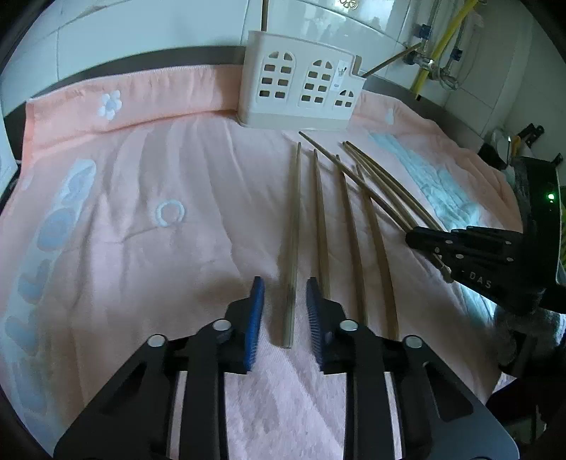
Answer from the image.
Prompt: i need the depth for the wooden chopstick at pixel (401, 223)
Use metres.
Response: Approx. 0.207 meters

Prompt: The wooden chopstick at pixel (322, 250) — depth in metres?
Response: Approx. 0.168 meters

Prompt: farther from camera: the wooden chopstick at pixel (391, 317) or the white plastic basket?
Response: The white plastic basket

